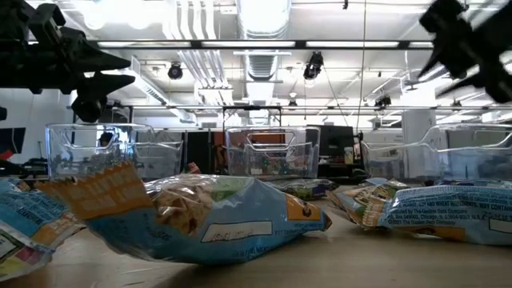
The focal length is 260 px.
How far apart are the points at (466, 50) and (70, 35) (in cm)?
61.7
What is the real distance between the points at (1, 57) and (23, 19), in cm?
7.2
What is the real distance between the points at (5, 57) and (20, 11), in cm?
7.9
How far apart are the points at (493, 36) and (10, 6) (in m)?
0.686
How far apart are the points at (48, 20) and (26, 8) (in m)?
0.127
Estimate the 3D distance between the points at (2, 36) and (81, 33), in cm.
10.0
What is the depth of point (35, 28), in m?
0.314
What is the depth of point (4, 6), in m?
0.377
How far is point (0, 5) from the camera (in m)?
0.375
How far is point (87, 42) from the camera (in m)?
0.443
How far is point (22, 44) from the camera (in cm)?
41.2
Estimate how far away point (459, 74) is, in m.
0.447
